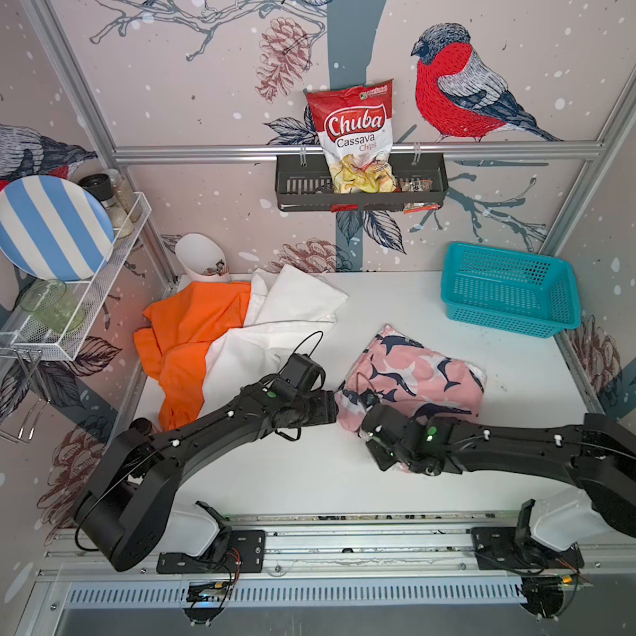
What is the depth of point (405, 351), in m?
1.046
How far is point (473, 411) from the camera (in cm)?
89.8
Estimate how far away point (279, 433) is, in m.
0.696
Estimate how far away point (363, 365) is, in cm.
100.6
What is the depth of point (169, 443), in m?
0.472
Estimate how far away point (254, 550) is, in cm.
74.7
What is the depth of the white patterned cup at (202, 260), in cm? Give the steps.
Actual size ≈ 12.1 cm
Edge pixels: (187, 274), (216, 245)
Size in the image = √((216 − 187)² + (274 − 245)²) = 41 px
Focal length ≈ 390 px
Distance = focal length × actual size / size in the image = 390 × 12.1 / 41 = 115.1 cm
